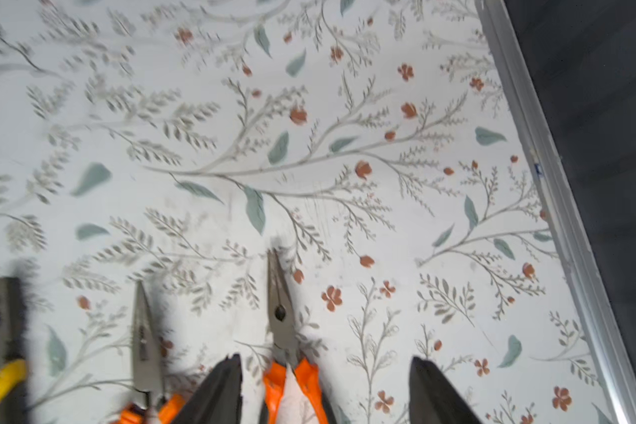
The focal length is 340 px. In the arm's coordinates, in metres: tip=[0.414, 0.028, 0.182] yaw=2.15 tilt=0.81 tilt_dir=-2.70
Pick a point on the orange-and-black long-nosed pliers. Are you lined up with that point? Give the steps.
Orange-and-black long-nosed pliers: pixel (289, 356)
Going straight down, the gripper lands at: (299, 339)
Error right in the image ≈ -0.007 m
Error up in the image ≈ -0.010 m
Image right, in the arm's axes = (cos(yaw), sin(yaw)) = (cos(2.15), sin(2.15)) = (-0.547, 0.837)
Image up, in the arm's axes = (-sin(yaw), cos(yaw)) = (-0.837, -0.547)
Move = error right × image right + error up × image up = -0.007 × (-0.547, 0.837) + (-0.010) × (-0.837, -0.547) = (0.012, 0.000) m
New position = tip + move = (0.414, 0.028) + (0.012, 0.000) = (0.426, 0.028) m
Length of the move = √(0.012² + 0.000²) = 0.012 m
Lined up (within 0.02 m)? 0.012 < 0.02, so yes
